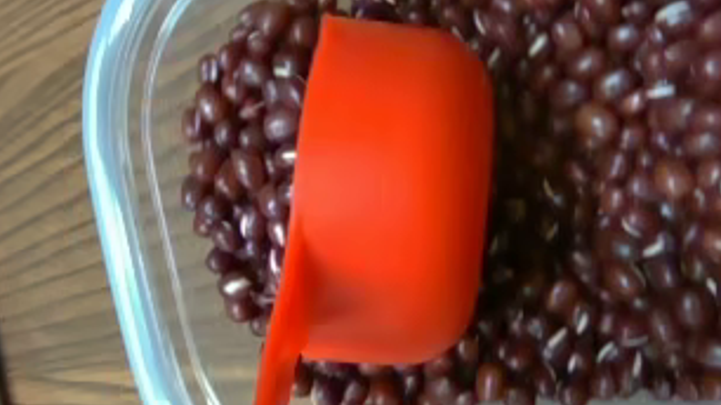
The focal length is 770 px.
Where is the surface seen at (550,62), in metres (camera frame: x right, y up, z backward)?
(0.034, 0.025, -0.143)

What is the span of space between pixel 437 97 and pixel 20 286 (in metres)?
0.235

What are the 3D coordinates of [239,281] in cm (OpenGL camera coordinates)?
(-2.4, -1.6, -15.1)

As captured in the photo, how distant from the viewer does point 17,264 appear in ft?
0.967

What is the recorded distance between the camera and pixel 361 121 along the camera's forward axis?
11.6 centimetres

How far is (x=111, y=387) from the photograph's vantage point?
10.57 inches

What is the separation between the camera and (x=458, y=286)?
0.123 metres

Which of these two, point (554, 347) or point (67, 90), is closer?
point (554, 347)

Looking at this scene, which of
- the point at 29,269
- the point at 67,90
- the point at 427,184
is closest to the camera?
the point at 427,184

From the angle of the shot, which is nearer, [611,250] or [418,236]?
[418,236]

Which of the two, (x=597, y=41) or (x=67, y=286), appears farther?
(x=67, y=286)

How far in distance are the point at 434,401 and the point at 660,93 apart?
7.2cm

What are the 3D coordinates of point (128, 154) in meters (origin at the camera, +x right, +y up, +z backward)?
(-0.046, 0.009, -0.147)

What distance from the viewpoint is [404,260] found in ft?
0.384

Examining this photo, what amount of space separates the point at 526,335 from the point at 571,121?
41mm

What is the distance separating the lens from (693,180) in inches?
5.27

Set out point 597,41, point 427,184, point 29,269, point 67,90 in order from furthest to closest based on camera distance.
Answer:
point 29,269, point 67,90, point 597,41, point 427,184

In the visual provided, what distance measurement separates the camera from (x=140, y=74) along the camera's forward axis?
143 millimetres

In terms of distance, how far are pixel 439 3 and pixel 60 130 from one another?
6.88 inches

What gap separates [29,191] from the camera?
0.936 ft

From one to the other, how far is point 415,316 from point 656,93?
5.6 centimetres

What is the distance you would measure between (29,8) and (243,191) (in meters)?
0.172

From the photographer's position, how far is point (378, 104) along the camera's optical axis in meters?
0.117
